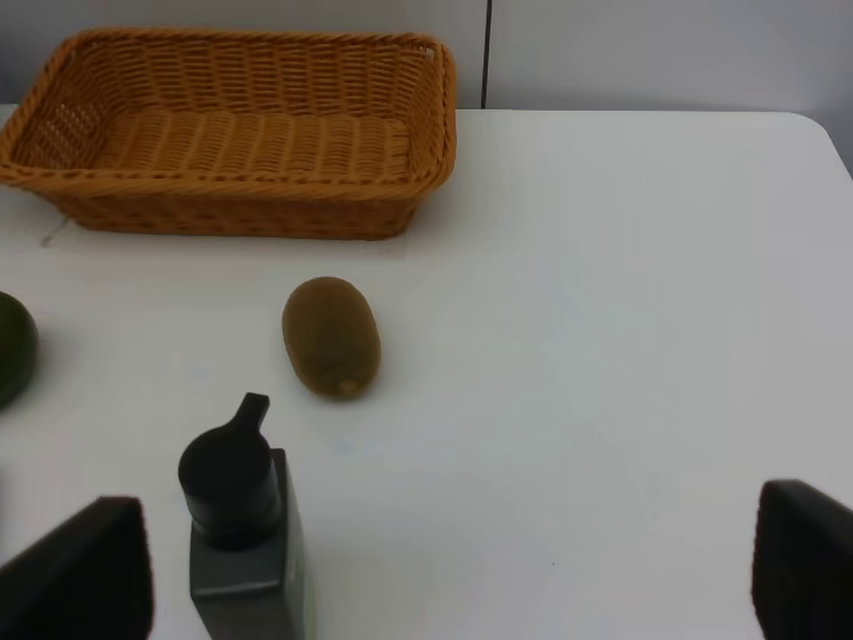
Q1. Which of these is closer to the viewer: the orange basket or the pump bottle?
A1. the pump bottle

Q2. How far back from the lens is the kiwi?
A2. 17.5in

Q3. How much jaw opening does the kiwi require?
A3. 2.1in

